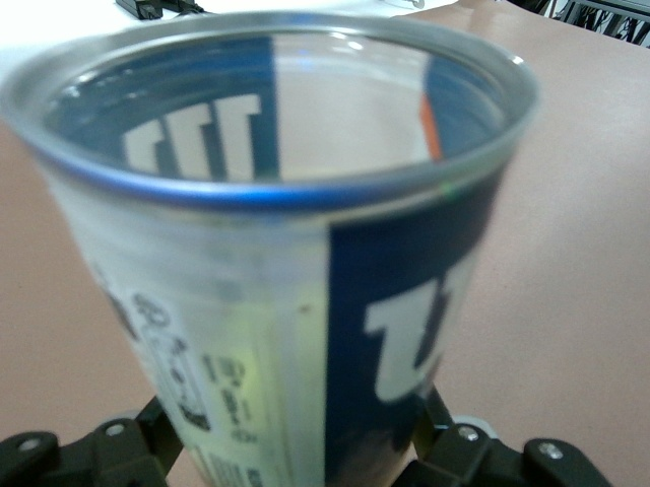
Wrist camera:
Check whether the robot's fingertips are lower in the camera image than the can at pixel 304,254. yes
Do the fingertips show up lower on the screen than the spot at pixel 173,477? no
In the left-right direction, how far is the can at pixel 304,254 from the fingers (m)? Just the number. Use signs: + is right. +0.005
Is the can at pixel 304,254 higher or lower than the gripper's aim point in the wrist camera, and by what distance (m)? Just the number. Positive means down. -0.068
